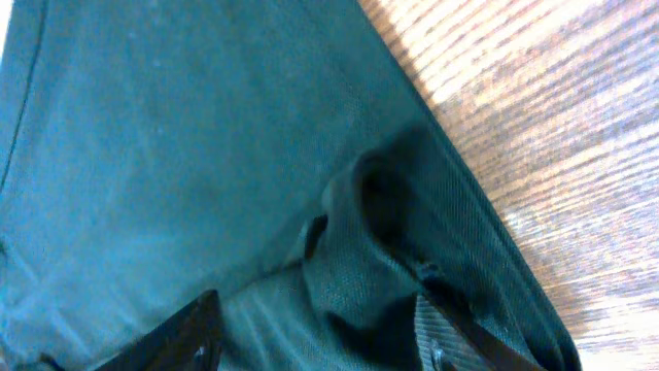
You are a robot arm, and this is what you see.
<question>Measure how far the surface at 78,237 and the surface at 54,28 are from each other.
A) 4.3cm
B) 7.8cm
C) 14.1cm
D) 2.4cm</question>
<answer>C</answer>
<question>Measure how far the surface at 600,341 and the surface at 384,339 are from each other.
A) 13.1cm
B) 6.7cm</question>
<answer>B</answer>
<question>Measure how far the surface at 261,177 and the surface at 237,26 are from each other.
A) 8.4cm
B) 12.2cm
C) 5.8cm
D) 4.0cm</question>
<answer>C</answer>
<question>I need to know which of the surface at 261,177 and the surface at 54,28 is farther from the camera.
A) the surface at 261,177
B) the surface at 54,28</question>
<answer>B</answer>
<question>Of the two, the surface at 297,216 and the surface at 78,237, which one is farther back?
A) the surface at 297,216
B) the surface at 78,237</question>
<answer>B</answer>
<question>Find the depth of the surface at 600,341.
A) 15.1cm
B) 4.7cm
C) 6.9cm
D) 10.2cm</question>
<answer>D</answer>
